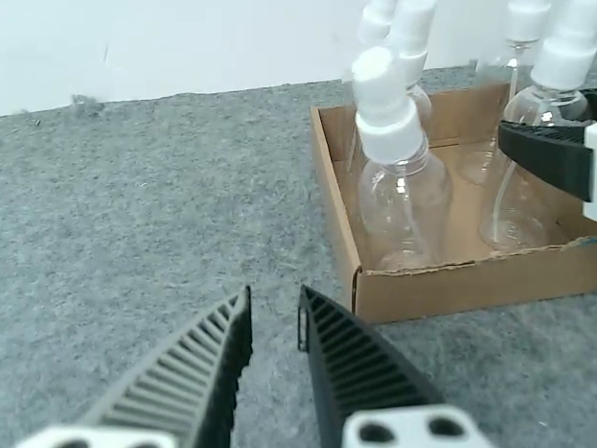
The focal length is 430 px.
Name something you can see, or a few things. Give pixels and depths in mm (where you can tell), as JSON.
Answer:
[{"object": "tilted bottle", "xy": [399, 173]}, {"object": "box", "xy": [471, 285], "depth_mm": 231}]

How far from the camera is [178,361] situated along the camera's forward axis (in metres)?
0.10

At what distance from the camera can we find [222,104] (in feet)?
1.55

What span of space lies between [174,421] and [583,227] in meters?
0.28

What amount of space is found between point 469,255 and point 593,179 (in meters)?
0.12

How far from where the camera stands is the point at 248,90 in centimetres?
49.2

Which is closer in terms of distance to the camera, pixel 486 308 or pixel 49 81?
pixel 486 308

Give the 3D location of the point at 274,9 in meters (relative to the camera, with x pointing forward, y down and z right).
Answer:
(0.468, -0.231, -0.026)

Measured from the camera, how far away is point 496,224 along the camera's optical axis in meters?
0.30

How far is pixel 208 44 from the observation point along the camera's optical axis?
491 millimetres

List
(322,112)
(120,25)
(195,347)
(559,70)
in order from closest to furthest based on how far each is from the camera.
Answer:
1. (195,347)
2. (559,70)
3. (322,112)
4. (120,25)

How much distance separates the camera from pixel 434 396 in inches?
3.38

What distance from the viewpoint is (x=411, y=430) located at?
0.07 meters

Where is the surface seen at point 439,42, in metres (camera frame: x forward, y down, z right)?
(0.511, -0.213, 0.166)

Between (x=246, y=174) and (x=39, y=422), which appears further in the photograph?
(x=246, y=174)

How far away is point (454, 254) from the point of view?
29.9cm

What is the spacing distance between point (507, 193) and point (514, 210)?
16 millimetres

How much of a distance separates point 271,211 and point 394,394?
25.7 cm
